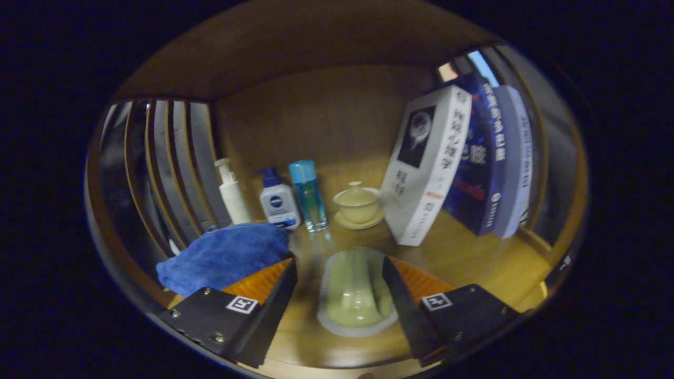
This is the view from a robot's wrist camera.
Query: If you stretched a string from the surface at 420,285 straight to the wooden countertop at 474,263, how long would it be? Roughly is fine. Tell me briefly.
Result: Looks like 0.13 meters.
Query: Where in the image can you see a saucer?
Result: 353,226
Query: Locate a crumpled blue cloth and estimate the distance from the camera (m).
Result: 226,255, 0.15 meters
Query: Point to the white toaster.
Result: I can't see the white toaster here.
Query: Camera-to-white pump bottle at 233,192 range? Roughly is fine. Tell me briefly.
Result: Close to 0.29 meters.
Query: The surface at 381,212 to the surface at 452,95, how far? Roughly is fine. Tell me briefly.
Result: About 0.23 meters.
